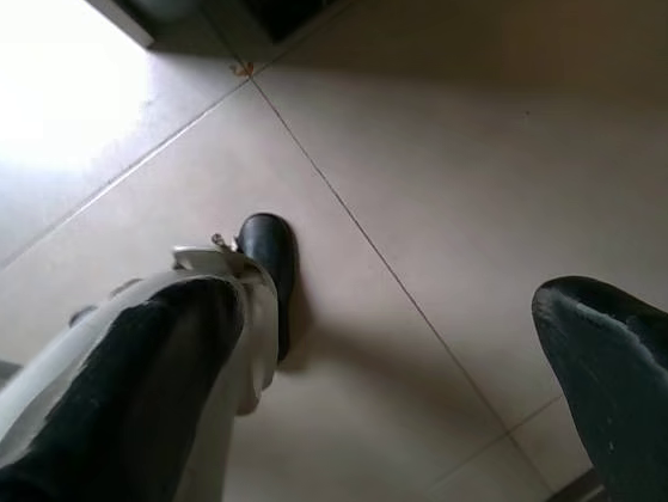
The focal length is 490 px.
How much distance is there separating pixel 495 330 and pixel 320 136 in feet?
1.124

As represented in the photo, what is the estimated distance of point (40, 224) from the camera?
0.650 m

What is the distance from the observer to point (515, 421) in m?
0.658

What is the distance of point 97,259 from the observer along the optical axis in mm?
652

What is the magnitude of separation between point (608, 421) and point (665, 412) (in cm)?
1.4

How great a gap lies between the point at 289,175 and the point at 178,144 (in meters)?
0.148

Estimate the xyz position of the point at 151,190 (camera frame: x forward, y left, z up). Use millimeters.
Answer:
(636, 237, 78)

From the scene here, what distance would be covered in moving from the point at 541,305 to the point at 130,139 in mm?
631

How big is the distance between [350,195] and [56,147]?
385 mm

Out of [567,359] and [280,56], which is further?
[280,56]

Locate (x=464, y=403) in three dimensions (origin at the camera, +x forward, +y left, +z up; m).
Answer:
(0.655, -0.178, -0.208)

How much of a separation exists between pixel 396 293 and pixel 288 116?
267 millimetres

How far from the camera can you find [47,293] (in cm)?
66.2

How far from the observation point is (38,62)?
620 mm

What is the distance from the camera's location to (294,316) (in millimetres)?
646

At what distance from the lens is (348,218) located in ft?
2.062

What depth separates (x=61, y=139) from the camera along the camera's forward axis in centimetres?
63.3

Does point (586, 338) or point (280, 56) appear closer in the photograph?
point (586, 338)

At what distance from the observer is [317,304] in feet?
2.110

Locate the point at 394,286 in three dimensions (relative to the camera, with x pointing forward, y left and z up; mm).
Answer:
(635, -81, -47)

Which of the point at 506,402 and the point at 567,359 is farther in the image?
the point at 506,402
